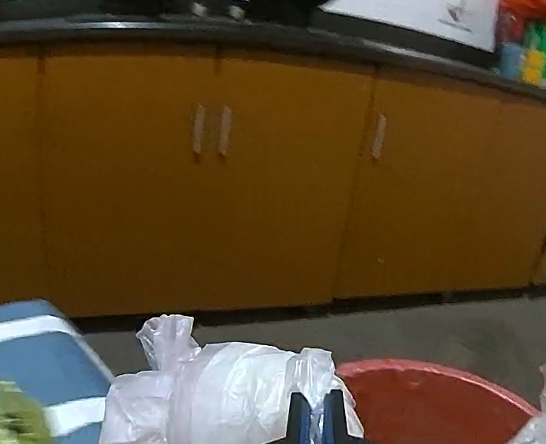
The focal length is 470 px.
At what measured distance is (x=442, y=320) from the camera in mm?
1416

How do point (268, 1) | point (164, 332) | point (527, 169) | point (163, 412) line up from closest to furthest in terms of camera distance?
point (163, 412) < point (164, 332) < point (268, 1) < point (527, 169)

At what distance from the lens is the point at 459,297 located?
1556mm

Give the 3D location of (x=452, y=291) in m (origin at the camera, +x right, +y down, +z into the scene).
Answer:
(0.587, 0.217, 1.456)

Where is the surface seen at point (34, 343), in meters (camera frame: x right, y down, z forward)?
(-0.216, 0.101, 0.374)

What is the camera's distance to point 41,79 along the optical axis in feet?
2.890

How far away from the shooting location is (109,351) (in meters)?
1.126

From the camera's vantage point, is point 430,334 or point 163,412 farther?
point 430,334

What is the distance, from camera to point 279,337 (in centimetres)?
126.0

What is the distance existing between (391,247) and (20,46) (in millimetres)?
1077

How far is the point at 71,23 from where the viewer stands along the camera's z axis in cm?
86.3

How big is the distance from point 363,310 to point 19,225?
3.315ft

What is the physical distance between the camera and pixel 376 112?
1.127 m

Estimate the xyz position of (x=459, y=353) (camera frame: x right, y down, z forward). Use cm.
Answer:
(54.2, 37.4, 126.2)

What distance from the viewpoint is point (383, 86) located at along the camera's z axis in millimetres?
1101

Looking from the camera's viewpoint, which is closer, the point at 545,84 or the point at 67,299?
the point at 67,299

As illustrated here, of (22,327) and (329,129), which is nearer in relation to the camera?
(22,327)

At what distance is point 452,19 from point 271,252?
1.218 m

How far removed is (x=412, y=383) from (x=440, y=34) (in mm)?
1626

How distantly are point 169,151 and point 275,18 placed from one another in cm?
50.6

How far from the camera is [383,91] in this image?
1107mm

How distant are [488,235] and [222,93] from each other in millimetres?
932

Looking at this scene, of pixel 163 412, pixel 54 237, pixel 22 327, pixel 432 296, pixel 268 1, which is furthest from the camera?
pixel 432 296
